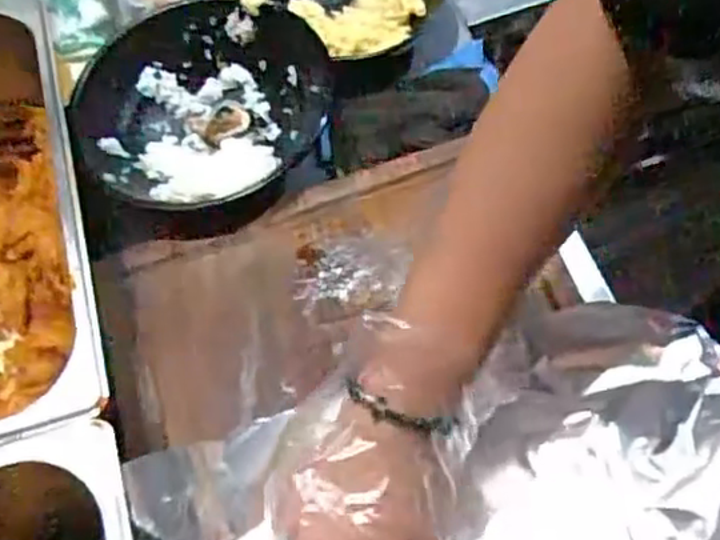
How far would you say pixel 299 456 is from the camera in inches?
16.53

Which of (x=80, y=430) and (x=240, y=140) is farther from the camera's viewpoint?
(x=240, y=140)

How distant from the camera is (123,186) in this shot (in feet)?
2.00

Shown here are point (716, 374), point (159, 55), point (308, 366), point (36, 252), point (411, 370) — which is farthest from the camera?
point (159, 55)

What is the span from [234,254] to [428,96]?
204mm

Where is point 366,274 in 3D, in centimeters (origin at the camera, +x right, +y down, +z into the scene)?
(0.4, 0.2, 56.4)

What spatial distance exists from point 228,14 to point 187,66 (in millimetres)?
57

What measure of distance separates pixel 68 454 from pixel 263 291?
182mm

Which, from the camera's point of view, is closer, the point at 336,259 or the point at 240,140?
the point at 336,259

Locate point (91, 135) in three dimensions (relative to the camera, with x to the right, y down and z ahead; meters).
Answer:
(-0.201, -0.101, 0.621)

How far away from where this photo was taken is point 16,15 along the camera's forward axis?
0.57 metres

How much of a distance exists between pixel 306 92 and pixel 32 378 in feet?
0.94

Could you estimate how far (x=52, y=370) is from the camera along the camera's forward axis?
0.56 meters

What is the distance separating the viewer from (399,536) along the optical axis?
1.341 ft

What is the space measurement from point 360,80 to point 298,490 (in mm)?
355

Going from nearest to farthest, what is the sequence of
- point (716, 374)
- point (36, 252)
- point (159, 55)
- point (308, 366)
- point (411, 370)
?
point (411, 370)
point (716, 374)
point (308, 366)
point (36, 252)
point (159, 55)

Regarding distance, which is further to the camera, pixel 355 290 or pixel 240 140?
pixel 240 140

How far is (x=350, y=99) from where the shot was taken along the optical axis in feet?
2.13

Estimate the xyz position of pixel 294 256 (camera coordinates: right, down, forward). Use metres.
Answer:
(-0.045, -0.009, 0.574)

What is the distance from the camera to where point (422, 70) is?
66.2 centimetres

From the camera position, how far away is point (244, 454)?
487mm

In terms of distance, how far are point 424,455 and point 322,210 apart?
227 mm

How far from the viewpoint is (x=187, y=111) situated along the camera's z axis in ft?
2.21
